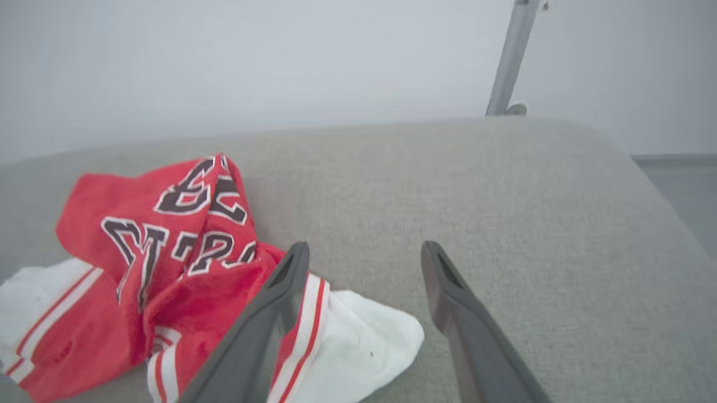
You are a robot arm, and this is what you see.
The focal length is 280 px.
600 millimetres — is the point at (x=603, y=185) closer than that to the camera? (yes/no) Yes
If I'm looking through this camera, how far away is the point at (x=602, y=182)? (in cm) Somewhere near 32.3 centimetres.
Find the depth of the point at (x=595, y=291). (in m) 0.233 metres, roughly.
